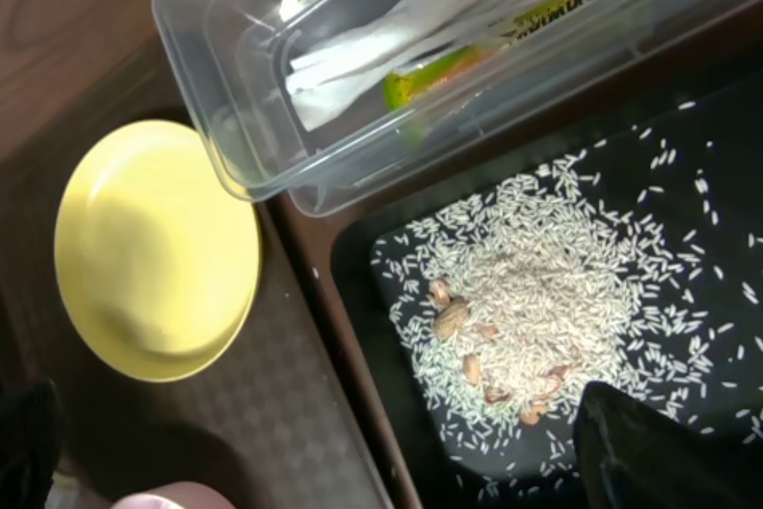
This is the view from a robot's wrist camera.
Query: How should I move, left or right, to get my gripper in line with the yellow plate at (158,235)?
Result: left
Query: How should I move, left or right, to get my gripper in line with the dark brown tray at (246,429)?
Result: left
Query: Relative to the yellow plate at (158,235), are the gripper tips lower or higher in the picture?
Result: lower
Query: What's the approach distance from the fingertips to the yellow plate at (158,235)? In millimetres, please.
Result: 278
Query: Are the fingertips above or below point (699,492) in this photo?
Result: above
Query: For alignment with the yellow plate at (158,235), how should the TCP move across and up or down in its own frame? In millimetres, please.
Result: 116 to the left; 89 down
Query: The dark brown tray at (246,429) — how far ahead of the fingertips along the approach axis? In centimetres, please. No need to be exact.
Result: 20
